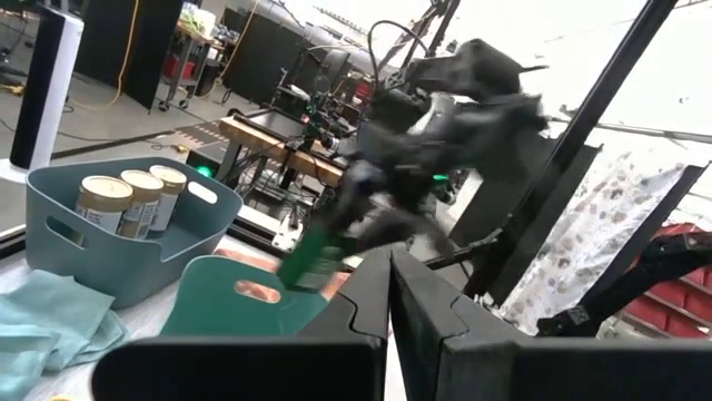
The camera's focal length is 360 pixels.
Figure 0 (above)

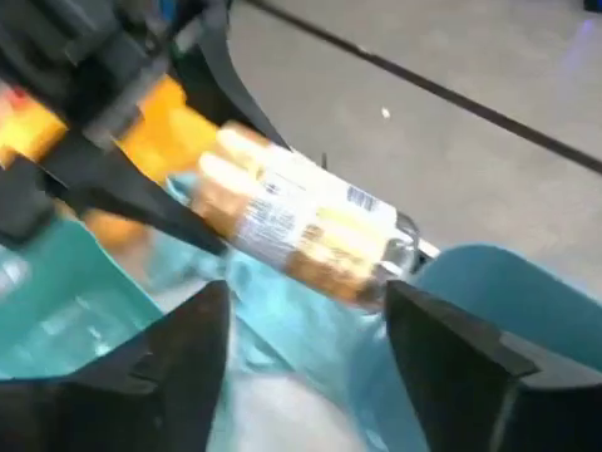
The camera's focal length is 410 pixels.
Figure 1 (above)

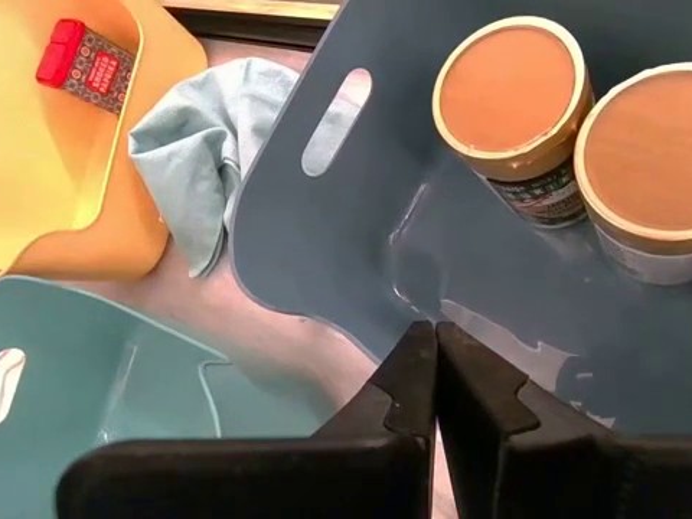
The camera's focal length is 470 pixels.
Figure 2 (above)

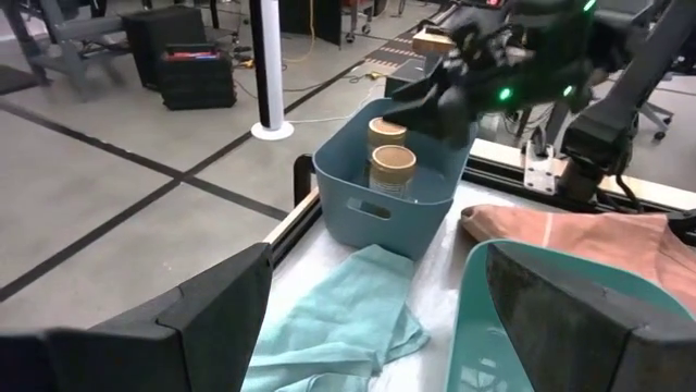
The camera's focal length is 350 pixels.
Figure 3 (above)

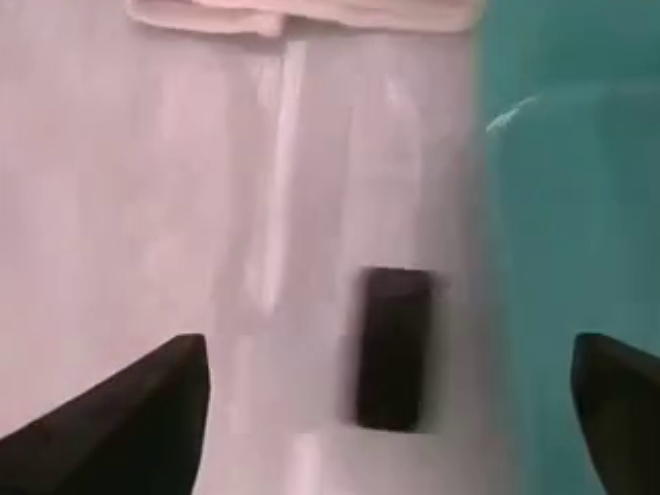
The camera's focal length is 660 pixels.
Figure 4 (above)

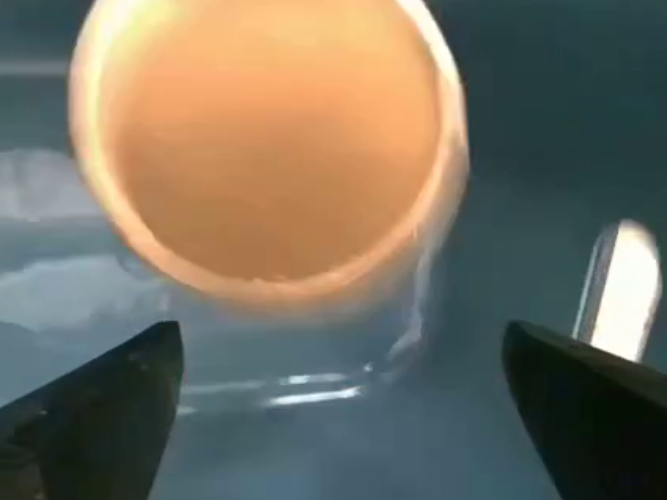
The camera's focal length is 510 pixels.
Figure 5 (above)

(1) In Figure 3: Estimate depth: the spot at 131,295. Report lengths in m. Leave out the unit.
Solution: 1.41
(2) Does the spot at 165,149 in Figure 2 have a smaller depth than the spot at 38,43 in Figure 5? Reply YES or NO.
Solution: NO
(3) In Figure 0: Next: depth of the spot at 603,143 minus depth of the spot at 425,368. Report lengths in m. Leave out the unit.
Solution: 3.06
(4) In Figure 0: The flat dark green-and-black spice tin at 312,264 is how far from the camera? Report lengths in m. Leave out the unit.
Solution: 0.39
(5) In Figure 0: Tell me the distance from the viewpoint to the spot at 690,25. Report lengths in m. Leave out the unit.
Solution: 3.28
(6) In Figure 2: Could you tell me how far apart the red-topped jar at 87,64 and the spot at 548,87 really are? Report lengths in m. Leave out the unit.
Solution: 0.46
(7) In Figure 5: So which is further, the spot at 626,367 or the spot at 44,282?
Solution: spot at 44,282
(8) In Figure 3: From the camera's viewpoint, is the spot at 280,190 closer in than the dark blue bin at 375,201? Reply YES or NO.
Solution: NO
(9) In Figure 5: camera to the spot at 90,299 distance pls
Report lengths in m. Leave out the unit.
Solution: 0.20
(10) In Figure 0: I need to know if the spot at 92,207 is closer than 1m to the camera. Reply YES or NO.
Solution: YES
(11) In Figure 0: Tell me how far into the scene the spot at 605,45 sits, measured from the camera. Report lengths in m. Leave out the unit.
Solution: 3.78
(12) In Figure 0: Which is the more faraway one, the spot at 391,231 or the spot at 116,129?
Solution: spot at 116,129
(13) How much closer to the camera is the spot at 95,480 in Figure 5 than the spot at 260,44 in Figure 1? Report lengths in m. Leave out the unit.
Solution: 2.19
